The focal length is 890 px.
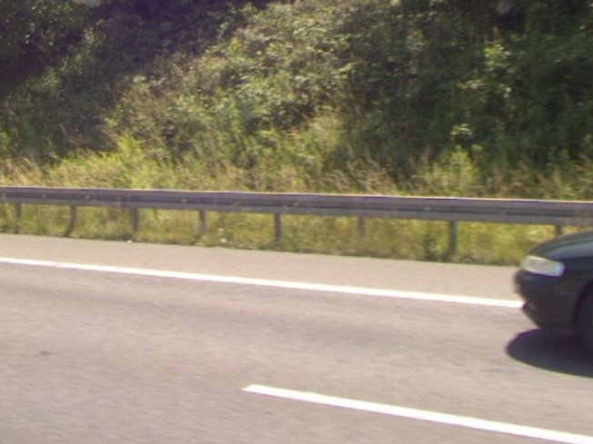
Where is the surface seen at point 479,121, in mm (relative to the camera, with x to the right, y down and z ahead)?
(3180, -1730, 16304)

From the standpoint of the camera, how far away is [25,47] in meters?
25.8

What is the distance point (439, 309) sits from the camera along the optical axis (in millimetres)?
8722

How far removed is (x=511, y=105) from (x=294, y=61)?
4.82 m

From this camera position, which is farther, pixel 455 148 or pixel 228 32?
pixel 228 32

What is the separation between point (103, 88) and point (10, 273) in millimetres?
11725

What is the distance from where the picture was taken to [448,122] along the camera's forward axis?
54.0 ft

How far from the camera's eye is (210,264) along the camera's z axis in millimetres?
11472

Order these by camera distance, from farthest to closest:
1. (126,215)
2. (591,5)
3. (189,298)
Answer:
(591,5) > (126,215) > (189,298)

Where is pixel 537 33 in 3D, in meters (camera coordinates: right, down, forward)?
(4.50, -3.46, 17.44)

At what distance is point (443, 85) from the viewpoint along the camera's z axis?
16653 millimetres

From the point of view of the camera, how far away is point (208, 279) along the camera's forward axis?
33.5ft

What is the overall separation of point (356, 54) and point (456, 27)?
2080 millimetres

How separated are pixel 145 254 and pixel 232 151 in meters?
4.99

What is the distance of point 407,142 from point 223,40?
660 centimetres

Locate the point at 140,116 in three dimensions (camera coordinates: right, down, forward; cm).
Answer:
(-344, -223, 1933)

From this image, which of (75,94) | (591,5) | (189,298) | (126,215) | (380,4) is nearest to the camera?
(189,298)

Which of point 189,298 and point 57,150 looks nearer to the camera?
point 189,298

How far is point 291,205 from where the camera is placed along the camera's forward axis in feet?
44.7

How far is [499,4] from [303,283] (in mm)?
10504

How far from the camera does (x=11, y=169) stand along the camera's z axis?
17498mm

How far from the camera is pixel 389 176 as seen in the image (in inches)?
613

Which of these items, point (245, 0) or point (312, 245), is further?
point (245, 0)
